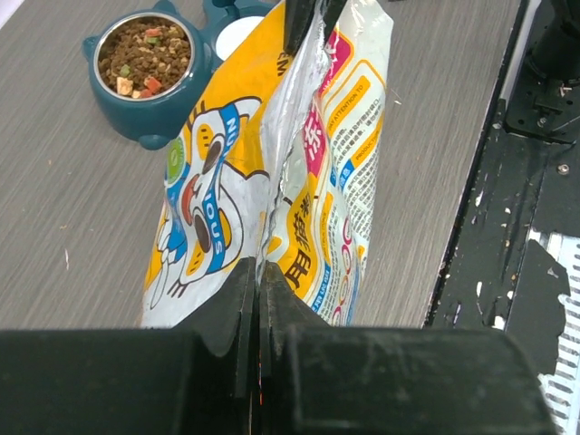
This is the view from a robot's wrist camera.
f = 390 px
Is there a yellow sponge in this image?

Nope

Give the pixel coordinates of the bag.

(x=227, y=180)

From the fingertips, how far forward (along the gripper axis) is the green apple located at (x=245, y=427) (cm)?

Can't see any green apple

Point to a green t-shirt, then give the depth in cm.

Not in view

